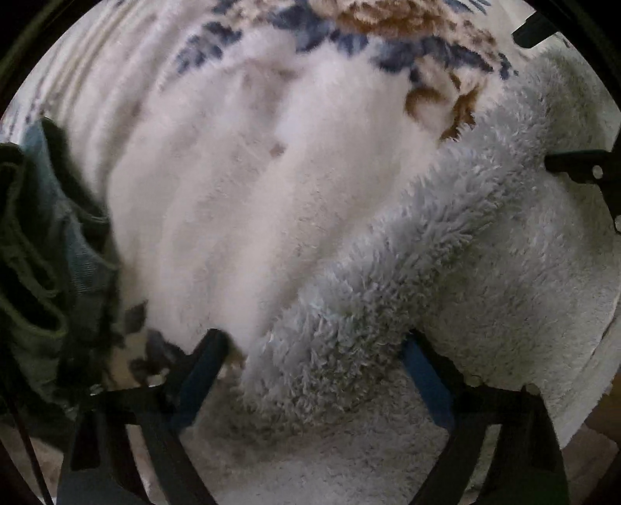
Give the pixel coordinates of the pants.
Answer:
(87, 259)

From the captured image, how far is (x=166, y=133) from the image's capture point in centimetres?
12.0

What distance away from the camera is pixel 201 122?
117 millimetres

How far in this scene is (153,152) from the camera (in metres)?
0.121
